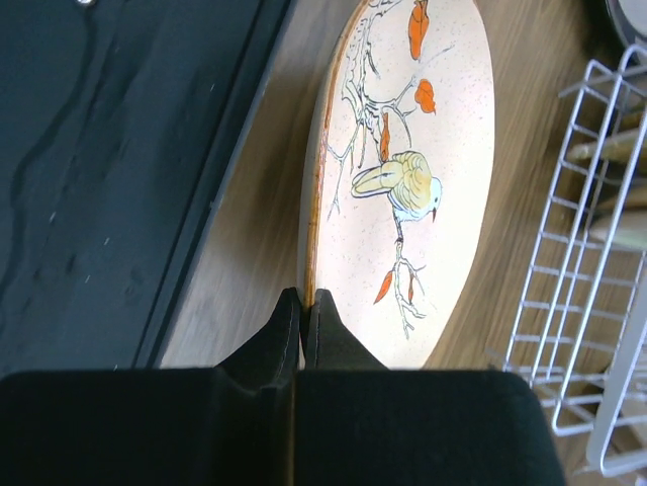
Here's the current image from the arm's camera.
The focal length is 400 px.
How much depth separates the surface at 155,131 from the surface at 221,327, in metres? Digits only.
0.041
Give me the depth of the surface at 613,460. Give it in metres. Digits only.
0.277
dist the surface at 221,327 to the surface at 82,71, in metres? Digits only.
0.155
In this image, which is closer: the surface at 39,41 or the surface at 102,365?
surface at 39,41
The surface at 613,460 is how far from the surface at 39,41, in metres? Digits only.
0.423
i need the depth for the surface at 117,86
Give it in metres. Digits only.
0.194
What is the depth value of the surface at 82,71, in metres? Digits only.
0.186
